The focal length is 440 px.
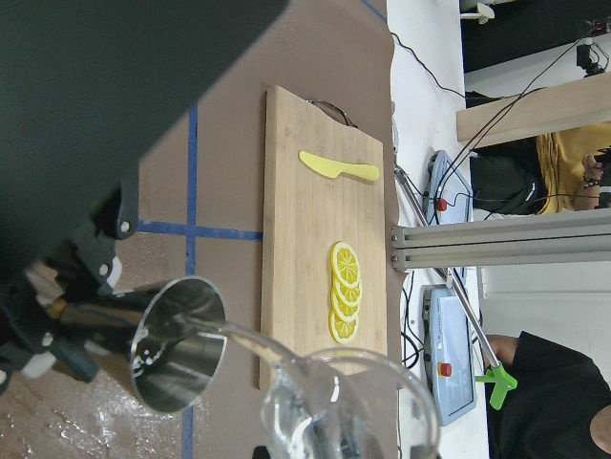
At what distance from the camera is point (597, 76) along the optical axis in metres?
1.083

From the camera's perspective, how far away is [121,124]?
0.061 metres

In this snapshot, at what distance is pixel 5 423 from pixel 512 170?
4.889 ft

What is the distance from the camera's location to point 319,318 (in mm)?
512

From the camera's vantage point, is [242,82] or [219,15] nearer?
[219,15]

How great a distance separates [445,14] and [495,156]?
489 millimetres

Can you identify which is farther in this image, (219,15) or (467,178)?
(467,178)

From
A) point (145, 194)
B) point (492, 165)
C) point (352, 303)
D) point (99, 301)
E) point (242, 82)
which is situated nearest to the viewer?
point (99, 301)

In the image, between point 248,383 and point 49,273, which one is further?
point 248,383

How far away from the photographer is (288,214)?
0.489 metres

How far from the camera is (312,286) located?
0.509 meters

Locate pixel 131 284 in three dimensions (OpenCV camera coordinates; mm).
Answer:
(-141, 45, 355)

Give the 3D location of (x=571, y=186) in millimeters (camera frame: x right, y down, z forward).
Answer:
(894, -139, 1488)

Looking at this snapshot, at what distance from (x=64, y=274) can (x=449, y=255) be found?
21.47 inches

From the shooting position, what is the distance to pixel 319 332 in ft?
1.674

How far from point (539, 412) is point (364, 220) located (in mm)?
1142

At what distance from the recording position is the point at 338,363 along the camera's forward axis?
141 millimetres

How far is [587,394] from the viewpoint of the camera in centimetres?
132.5

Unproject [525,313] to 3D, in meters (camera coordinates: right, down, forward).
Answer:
(1.152, 0.447, 2.321)

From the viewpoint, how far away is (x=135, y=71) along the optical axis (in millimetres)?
61

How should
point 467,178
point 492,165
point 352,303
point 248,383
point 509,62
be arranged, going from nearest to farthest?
1. point 248,383
2. point 352,303
3. point 467,178
4. point 492,165
5. point 509,62

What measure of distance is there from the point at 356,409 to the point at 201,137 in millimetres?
347

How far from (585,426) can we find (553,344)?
9.58 inches
